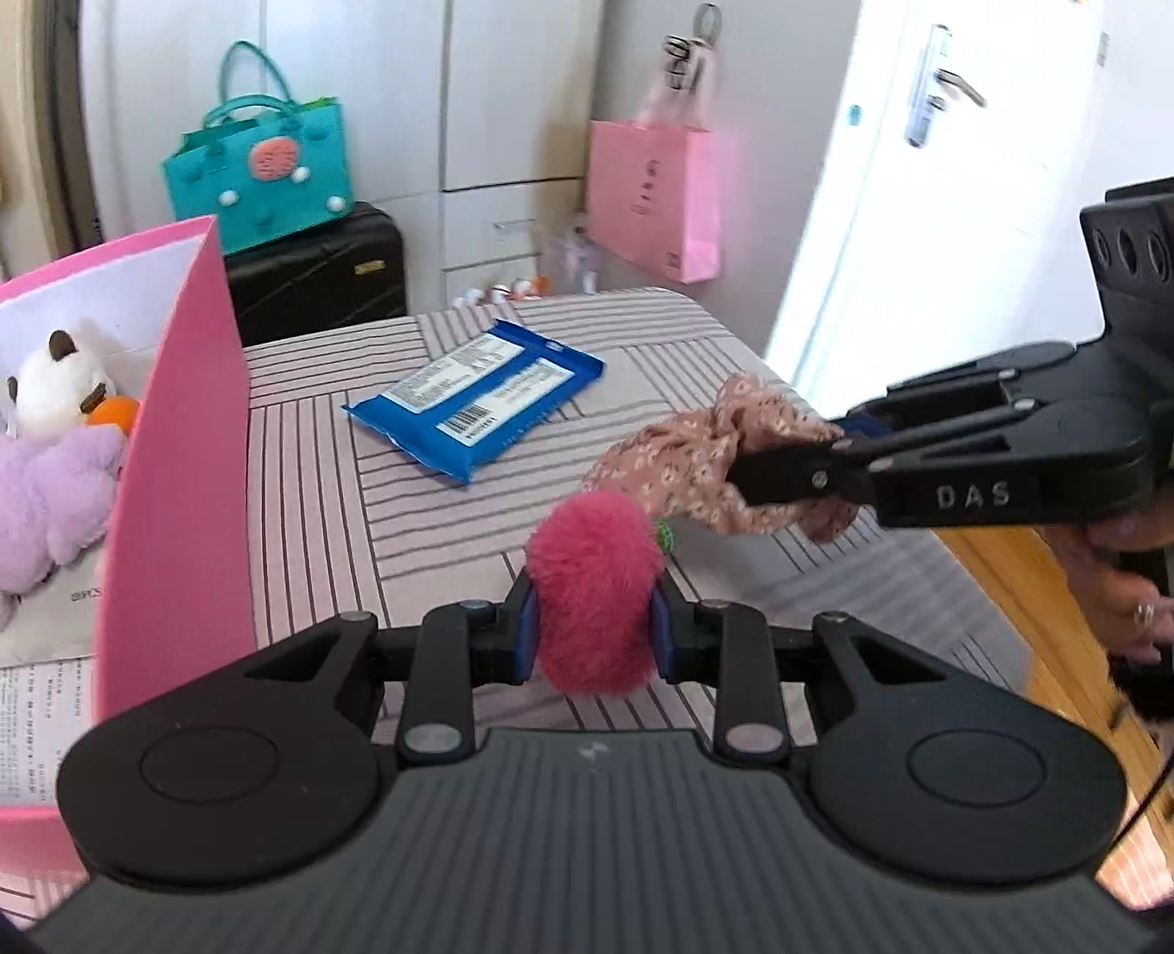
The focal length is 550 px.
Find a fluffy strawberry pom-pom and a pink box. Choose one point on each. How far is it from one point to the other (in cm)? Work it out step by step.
Fluffy strawberry pom-pom: pixel (593, 558), depth ≈ 13.8 cm
Pink box: pixel (148, 296), depth ≈ 22.6 cm
Difference across the image ≈ 27.7 cm
Depth difference = 22.6 - 13.8 = 8.8 cm
Straight-line distance = sqrt(difference across the image^2 + depth difference^2) = sqrt(27.7^2 + 8.8^2) = 29.1 cm
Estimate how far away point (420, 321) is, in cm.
36.3
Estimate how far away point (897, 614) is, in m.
0.231
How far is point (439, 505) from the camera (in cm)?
24.9
